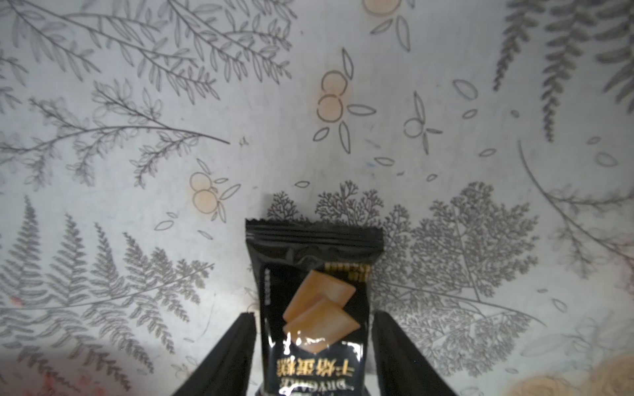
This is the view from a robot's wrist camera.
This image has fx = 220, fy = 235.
What does the arm have to do, in the gripper's frame, to bring its fingertips to the black cookie packet at (314, 250) (mm)? Leave out the unit. Count right and up and forward as positive.
Answer:
(-1, 35, 3)
